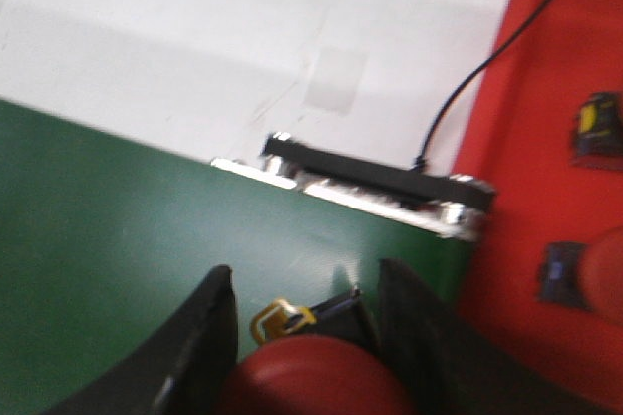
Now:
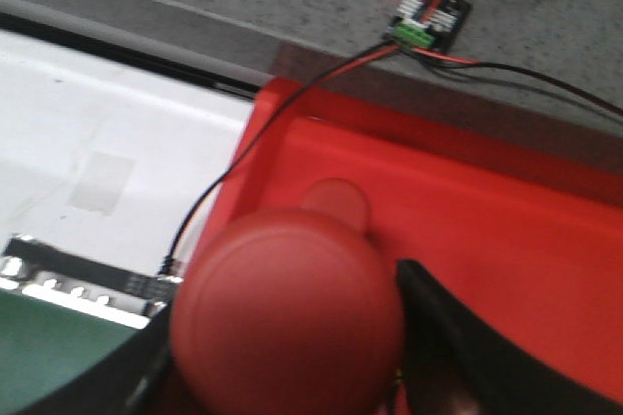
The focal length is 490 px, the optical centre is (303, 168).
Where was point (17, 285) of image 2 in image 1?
[295, 183]
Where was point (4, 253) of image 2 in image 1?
[263, 153]
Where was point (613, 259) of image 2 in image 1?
out of view
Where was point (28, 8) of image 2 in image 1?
out of view
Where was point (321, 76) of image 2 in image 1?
out of view
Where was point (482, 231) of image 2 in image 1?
out of view
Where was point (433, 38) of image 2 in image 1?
out of view
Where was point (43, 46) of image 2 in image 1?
out of view
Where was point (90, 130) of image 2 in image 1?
[315, 21]
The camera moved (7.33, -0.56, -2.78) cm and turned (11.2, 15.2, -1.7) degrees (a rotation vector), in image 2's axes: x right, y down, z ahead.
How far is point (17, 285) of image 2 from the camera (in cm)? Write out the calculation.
In image 1: (295, 183)
Lens distortion: small
Corrected for the turn = (295, 183) rotated by (-11.2, -15.2, 1.7) degrees = (157, 282)
Disparity in x = 157 - 17 = 140 px
Pixels from centre = 157 - 303 = -146 px
Depth = (focal length * move right - pixels from centre * move ahead) / disparity = (490 * 7.33 - (-146) * (-2.78)) / 140 = (3591.7 - 405.88) / 140 = 3185.82 / 140 = 22.8 cm
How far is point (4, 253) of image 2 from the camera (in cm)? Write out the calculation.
In image 1: (263, 153)
Lens distortion: small
Corrected for the turn = (263, 153) rotated by (-11.2, -15.2, 1.7) degrees = (123, 249)
Disparity in x = 123 - 4 = 119 px
Pixels from centre = 123 - 303 = -180 px
Depth = (focal length * move right - pixels from centre * move ahead) / disparity = (490 * 7.33 - (-180) * (-2.78)) / 119 = (3591.7 - 500.4) / 119 = 3091.3 / 119 = 26.0 cm
